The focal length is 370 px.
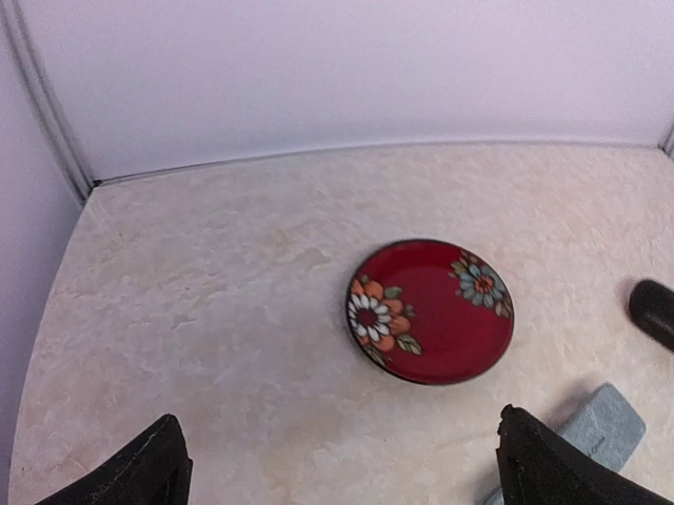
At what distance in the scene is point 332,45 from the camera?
1.371 ft

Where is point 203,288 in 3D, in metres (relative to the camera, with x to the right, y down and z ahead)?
(-0.139, 0.037, 0.369)

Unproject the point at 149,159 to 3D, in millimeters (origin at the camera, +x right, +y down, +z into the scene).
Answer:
(-284, -141, 499)

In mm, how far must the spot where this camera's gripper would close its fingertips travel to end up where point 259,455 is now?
211

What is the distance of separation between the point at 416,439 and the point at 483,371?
8.0 centimetres

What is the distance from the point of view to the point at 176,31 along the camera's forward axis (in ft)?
1.194

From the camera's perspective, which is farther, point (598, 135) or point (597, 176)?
point (598, 135)

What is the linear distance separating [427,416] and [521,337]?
0.126m

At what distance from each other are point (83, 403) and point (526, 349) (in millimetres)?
429

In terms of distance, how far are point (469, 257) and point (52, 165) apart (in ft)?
1.910

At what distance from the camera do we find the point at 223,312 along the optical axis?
0.350 m

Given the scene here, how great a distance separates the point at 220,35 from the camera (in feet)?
1.253

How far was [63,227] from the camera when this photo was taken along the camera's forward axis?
462mm

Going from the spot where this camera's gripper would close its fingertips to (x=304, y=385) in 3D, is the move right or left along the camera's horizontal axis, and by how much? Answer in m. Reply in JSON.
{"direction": "left", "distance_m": 0.029}

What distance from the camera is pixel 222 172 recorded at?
0.495m

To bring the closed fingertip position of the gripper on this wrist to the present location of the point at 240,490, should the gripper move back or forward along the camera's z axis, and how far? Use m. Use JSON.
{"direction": "forward", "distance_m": 0.148}

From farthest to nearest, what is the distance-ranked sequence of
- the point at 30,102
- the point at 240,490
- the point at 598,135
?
the point at 598,135 → the point at 30,102 → the point at 240,490

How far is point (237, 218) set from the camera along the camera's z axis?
1.426 ft

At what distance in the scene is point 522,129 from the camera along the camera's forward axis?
55.3 centimetres

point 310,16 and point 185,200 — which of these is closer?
point 310,16

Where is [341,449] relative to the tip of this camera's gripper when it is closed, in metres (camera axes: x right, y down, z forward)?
(0.002, 0.104, 0.172)

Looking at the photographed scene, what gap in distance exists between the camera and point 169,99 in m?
0.433

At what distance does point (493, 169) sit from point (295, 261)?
1.037 ft

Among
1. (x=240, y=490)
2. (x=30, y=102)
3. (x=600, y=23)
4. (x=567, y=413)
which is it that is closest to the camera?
(x=240, y=490)

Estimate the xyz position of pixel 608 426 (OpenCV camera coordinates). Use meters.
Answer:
(0.222, 0.143, 0.226)

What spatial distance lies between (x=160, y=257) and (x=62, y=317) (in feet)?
0.465

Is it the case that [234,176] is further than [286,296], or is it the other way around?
[234,176]
